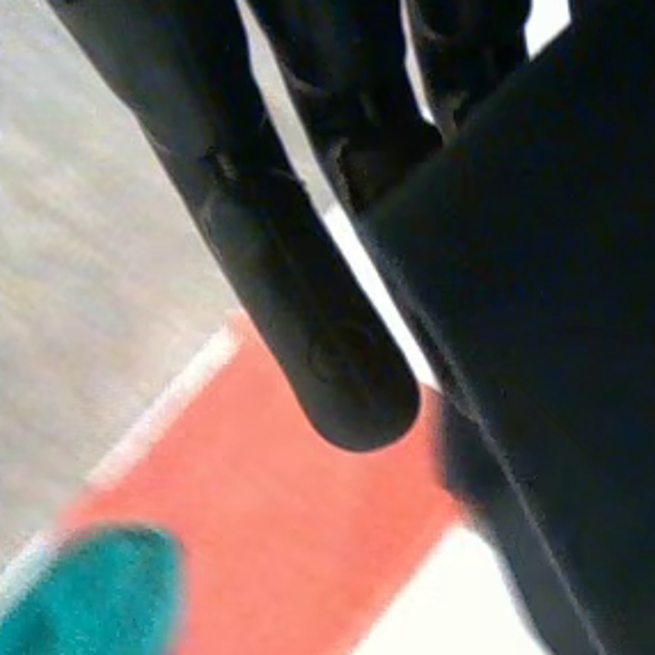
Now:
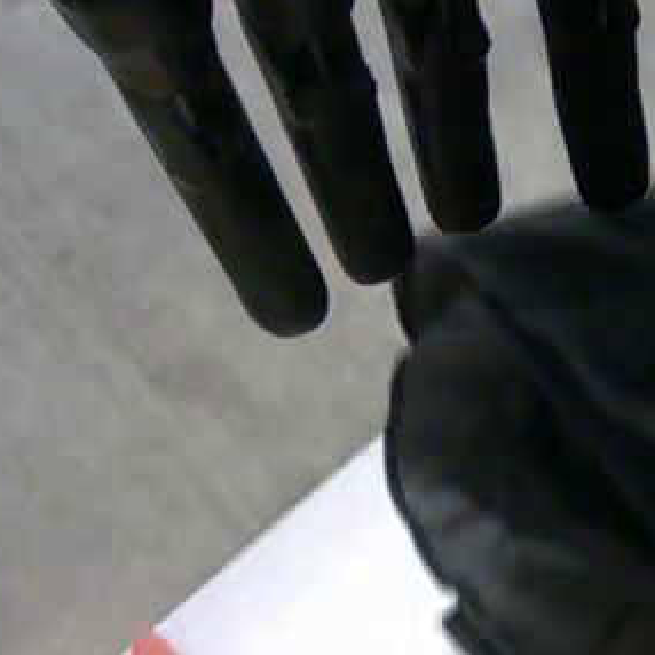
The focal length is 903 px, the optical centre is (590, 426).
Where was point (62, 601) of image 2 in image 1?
[163, 300]
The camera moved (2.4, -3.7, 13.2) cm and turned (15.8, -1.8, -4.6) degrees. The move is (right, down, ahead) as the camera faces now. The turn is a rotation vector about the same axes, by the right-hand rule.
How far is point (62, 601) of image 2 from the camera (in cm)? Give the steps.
Same point in image 1: (163, 300)
Lens distortion: small
Corrected for the turn = (163, 300) rotated by (-15.8, 1.8, 4.6) degrees = (201, 518)
Disparity in x = 201 - 62 = 139 px
Pixels from centre = 201 - 590 = -389 px
Depth = (focal length * move right - pixels from centre * move ahead) / disparity = (903 * 2.4 - (-389) * 13.2) / 139 = (2167.2 - (-5134.8)) / 139 = 7302 / 139 = 52.5 cm
